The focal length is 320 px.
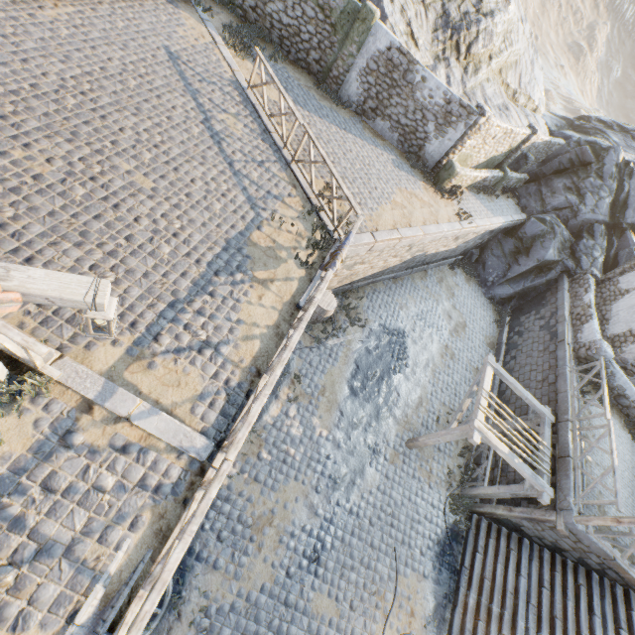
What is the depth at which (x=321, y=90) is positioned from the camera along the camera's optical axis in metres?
14.2

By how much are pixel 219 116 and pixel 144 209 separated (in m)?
4.85

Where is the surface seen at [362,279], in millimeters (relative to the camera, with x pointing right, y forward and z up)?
(1952, 13727, 1651)

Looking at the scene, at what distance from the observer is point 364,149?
530 inches

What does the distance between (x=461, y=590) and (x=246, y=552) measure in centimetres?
695

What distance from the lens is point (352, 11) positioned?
12320mm

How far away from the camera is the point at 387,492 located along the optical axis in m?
10.2

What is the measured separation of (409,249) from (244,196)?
288 inches

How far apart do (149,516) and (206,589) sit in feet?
13.1

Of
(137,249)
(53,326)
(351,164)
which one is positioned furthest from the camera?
(351,164)

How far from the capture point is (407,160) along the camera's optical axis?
1495cm

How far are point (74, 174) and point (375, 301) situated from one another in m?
11.1

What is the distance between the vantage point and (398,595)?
893cm

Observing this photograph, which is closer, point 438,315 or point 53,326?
point 53,326

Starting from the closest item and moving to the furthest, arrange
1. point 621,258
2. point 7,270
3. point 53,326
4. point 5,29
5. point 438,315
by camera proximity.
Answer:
point 7,270, point 53,326, point 5,29, point 438,315, point 621,258

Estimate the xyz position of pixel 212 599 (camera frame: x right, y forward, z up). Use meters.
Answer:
(-2.33, 7.06, -6.28)

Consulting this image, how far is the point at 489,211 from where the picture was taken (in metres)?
17.0

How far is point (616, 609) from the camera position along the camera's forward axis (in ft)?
30.1

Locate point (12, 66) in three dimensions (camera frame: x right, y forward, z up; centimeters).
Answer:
(-689, 717, 566)

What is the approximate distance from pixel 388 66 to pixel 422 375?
42.4ft

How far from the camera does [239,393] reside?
6.14 metres

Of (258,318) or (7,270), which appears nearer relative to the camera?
(7,270)

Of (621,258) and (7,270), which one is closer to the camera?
(7,270)
